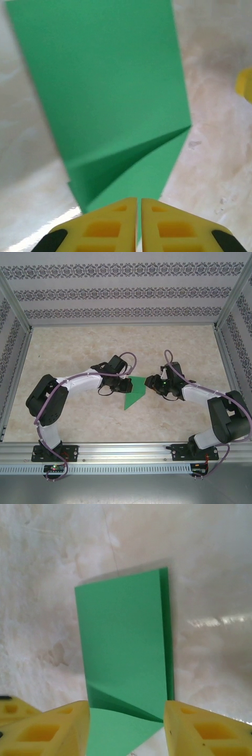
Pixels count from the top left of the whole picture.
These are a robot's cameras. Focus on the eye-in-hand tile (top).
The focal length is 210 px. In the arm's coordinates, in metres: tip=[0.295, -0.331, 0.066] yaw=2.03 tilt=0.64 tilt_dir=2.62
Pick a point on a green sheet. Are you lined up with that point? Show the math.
Green sheet: at (109, 91)
Where the gripper would land if it went straight down: (98, 175)
Error right in the image ≈ 0.008 m
Error up in the image ≈ 0.054 m
Image right, in the arm's axes = (cos(yaw), sin(yaw)) = (cos(2.03), sin(2.03)) = (-0.443, 0.896)
Image up, in the arm's axes = (-sin(yaw), cos(yaw)) = (-0.896, -0.443)
Move = error right * image right + error up * image up = 0.008 * (-0.443, 0.896) + 0.054 * (-0.896, -0.443) = (-0.052, -0.017) m
Goal = tip + move = (0.295, -0.331) + (-0.052, -0.017) = (0.243, -0.348) m
Distance to move = sqrt((-0.052)^2 + (-0.017)^2) = 0.055 m
Lined up (within 0.02 m)? 0.055 >= 0.02, so no
